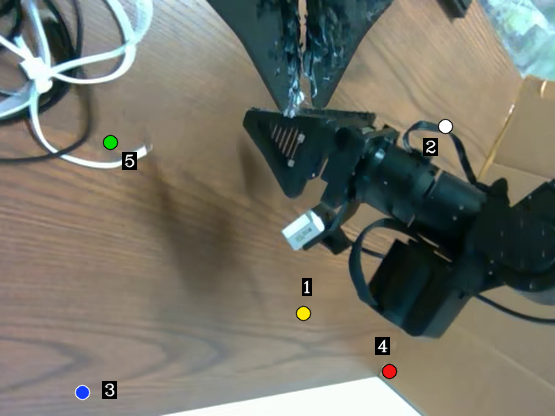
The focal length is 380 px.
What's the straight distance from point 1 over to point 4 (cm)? 41.8 centimeters
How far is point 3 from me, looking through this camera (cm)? 46.1 centimeters
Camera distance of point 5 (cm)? 38.1 centimeters
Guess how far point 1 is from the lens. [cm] 65.2 centimeters
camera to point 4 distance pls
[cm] 91.4 centimeters
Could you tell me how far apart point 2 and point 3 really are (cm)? 70.9 centimeters
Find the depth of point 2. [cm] 69.7 centimeters
